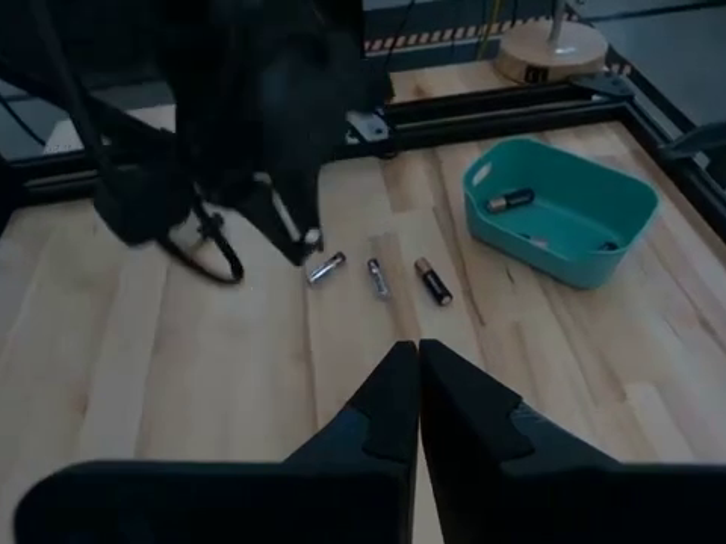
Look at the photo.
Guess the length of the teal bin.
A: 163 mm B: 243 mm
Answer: A
